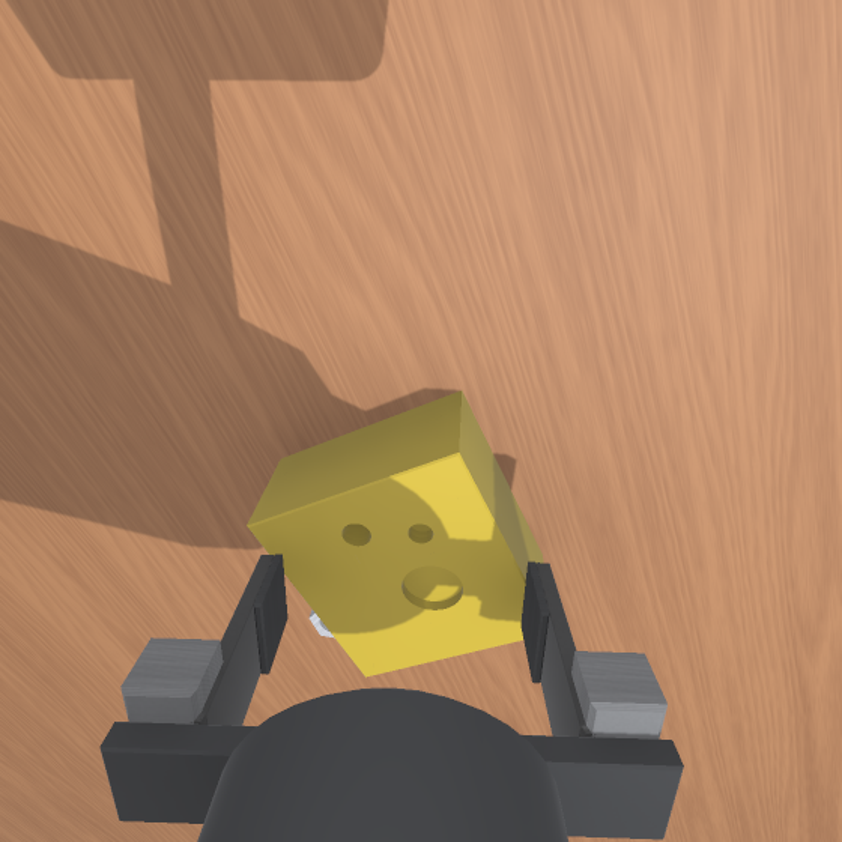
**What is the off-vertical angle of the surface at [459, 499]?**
90 degrees

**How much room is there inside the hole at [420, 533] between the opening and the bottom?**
0.5cm

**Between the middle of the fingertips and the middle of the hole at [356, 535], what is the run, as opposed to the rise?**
2.0cm

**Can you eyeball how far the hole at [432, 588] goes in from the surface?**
0.3cm

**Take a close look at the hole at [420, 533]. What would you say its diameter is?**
0.7cm

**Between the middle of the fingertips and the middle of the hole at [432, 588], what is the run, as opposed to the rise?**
0.8cm

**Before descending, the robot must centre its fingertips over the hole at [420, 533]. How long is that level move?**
1.8cm

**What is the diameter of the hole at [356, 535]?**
0.8cm

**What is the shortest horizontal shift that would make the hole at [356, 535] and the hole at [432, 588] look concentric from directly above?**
2.7cm

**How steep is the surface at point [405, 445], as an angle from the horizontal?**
90 degrees

